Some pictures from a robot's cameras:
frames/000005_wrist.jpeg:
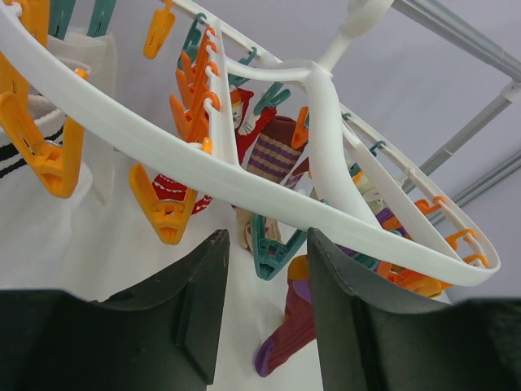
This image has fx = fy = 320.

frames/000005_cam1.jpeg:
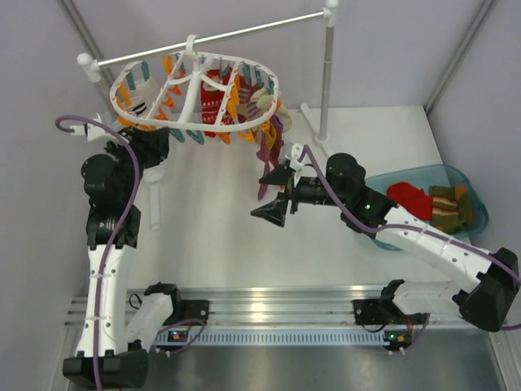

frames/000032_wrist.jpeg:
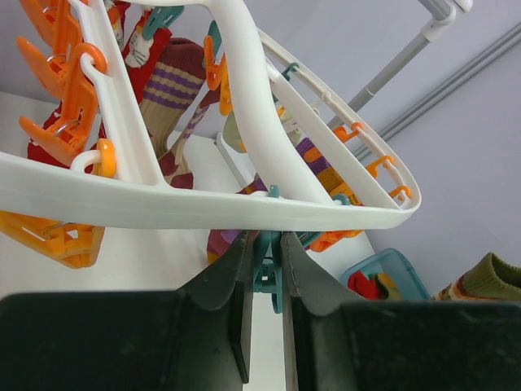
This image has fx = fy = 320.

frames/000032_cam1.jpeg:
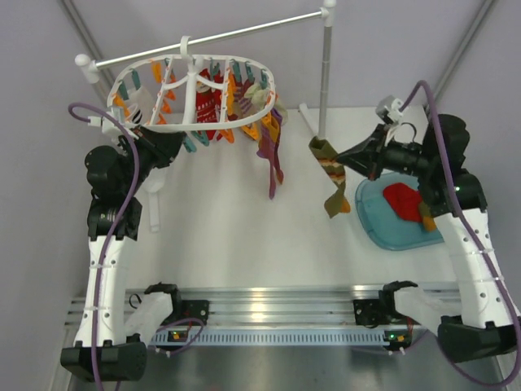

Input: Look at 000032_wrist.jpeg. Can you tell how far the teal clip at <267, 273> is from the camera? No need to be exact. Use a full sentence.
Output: Relative to the camera, the teal clip at <267, 273> sits at a depth of 5 inches.
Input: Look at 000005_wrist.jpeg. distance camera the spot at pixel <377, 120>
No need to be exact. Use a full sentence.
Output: Relative to the camera, the spot at pixel <377, 120> sits at a depth of 26 inches.
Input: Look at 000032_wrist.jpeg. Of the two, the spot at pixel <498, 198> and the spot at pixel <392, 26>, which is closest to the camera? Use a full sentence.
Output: Of the spot at pixel <498, 198> and the spot at pixel <392, 26>, the lower depth value goes to the spot at pixel <392, 26>.
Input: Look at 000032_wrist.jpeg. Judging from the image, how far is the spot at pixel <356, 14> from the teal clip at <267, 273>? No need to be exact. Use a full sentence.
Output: From the spot at pixel <356, 14> to the teal clip at <267, 273> it is 23 inches.
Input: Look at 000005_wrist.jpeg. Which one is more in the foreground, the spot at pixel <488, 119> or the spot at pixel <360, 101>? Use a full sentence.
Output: Checking the spot at pixel <488, 119> against the spot at pixel <360, 101>, the one with less depth is the spot at pixel <488, 119>.
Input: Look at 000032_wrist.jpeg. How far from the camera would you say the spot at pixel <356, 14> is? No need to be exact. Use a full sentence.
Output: Relative to the camera, the spot at pixel <356, 14> sits at a depth of 22 inches.
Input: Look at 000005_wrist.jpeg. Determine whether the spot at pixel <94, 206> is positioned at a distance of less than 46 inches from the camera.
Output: Yes.
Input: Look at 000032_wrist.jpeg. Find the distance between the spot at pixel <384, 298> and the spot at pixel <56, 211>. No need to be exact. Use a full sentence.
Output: distance from the spot at pixel <384, 298> to the spot at pixel <56, 211> is roughly 33 inches
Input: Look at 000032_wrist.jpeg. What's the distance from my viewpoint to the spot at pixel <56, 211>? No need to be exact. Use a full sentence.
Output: The picture puts the spot at pixel <56, 211> at a depth of 3 inches.
